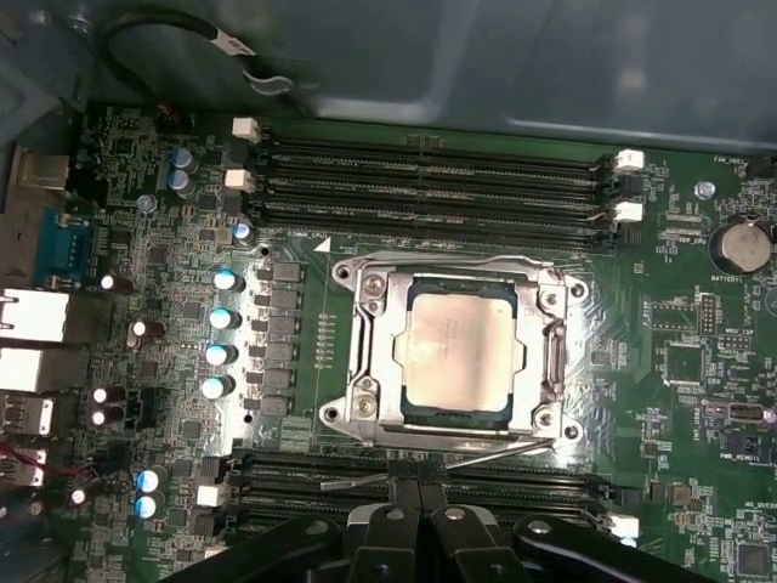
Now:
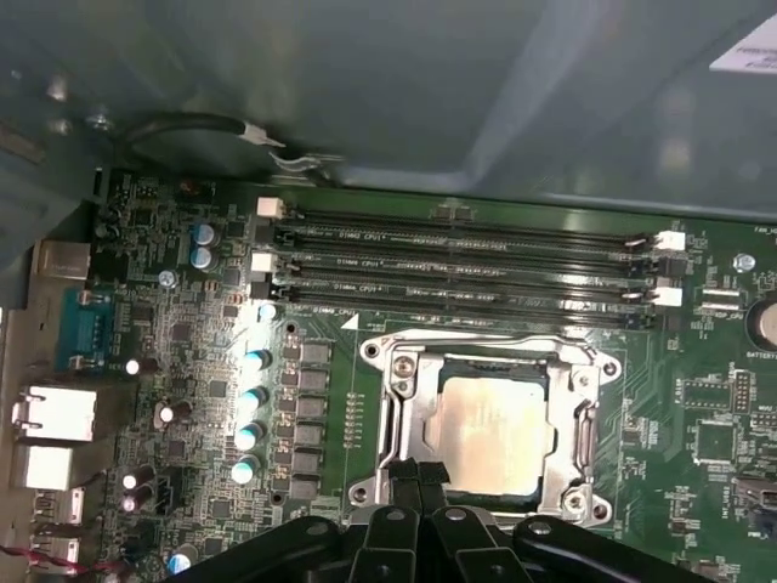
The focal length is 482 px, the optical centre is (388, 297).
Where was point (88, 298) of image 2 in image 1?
[67, 220]
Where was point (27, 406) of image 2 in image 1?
[1, 307]
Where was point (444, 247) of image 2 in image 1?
[414, 171]
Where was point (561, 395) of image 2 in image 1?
[529, 313]
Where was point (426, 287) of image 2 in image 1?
[397, 211]
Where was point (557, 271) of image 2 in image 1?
[523, 195]
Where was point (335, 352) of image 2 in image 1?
[308, 274]
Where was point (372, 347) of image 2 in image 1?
[343, 269]
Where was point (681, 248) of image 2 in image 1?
[640, 166]
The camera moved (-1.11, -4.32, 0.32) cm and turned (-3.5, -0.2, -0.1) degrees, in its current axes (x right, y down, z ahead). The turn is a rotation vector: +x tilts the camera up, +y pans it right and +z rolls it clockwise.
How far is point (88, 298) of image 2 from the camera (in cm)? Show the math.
Same point in image 1: (67, 220)
Lens distortion: small
With the camera's turn undone = (67, 220) rotated by (3.5, 0.2, 0.1) degrees = (66, 189)
Disparity in y = 189 - 298 = -109 px
Pixels from centre = 189 - 297 = -108 px
Depth = (focal length * move down - pixels from centre * move ahead) / disparity = (482 * (-4.32) - (-108) * 0.32) / (-109) = (-2082.24 - (-34.56)) / (-109) = -2047.68 / (-109) = 18.8 cm
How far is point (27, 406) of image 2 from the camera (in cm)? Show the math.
Same point in image 1: (1, 307)
Lens distortion: small
With the camera's turn undone = (1, 307) rotated by (3.5, 0.2, 0.1) degrees = (4, 277)
Disparity in y = 277 - 406 = -129 px
Pixels from centre = 277 - 297 = -20 px
Depth = (focal length * move down - pixels from centre * move ahead) / disparity = (482 * (-4.32) - (-20) * 0.32) / (-129) = (-2082.24 - (-6.4)) / (-129) = -2075.84 / (-129) = 16.1 cm
